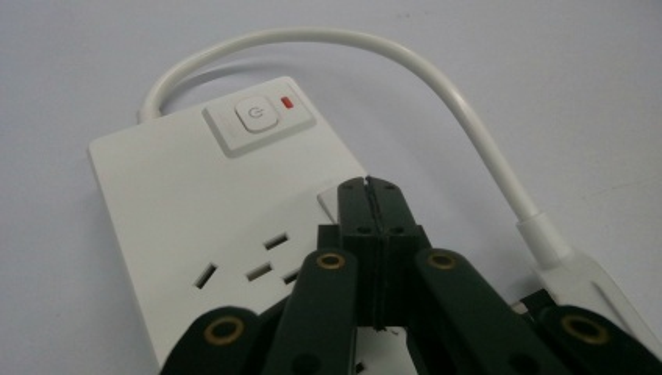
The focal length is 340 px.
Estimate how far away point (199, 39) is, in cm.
19.9
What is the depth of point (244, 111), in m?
0.13
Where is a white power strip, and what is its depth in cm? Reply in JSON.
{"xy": [214, 175], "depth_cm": 12.1}
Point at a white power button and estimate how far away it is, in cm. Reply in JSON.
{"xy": [256, 113], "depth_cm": 13.4}
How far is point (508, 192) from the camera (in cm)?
11.8
